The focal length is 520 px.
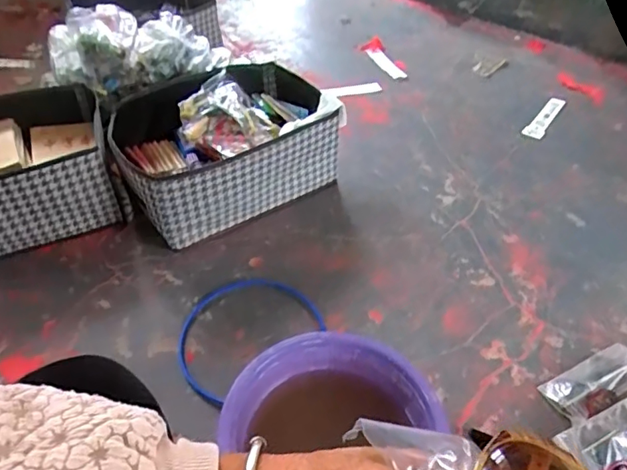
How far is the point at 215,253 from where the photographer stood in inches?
41.04

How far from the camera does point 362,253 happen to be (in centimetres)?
107.9

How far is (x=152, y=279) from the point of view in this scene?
0.98 metres

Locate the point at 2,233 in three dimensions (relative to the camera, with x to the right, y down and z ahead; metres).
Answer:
(-0.568, -0.003, 0.945)

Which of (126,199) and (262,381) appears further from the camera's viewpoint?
(126,199)

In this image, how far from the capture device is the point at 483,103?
1627 mm

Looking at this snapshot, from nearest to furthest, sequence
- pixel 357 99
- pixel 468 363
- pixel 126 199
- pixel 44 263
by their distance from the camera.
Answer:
pixel 468 363 < pixel 44 263 < pixel 126 199 < pixel 357 99

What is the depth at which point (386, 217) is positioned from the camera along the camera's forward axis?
1.17 m

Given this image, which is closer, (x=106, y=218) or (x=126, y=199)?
(x=106, y=218)

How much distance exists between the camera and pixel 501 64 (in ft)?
5.93

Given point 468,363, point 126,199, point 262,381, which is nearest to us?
point 262,381

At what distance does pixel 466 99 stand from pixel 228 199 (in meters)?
0.97

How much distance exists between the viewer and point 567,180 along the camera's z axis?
51.11 inches

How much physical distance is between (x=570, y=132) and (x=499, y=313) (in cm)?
78.3

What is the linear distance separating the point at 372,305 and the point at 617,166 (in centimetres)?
85.4

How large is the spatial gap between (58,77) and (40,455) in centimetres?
118.8

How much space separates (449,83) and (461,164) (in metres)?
0.51

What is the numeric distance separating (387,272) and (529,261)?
0.981 feet

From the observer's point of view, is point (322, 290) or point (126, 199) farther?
point (126, 199)

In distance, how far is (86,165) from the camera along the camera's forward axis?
93.7cm

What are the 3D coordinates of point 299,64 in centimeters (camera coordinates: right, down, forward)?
(-4.9, -61.8, 187.7)

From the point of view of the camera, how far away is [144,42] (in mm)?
1363

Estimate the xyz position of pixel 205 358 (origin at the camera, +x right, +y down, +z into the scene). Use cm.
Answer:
(-17.7, 20.3, 84.8)
